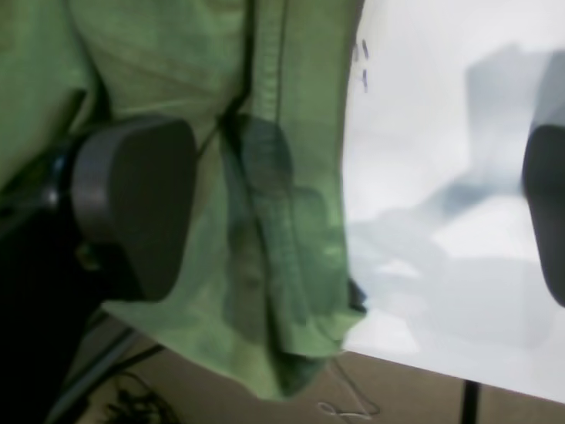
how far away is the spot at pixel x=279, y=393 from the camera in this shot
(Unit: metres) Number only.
0.152
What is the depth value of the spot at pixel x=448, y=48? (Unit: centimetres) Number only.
10.1
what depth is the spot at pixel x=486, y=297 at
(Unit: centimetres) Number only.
13.4
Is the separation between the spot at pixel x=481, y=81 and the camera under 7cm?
no
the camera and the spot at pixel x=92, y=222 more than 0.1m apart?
no
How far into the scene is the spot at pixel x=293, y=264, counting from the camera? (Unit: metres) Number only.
0.125
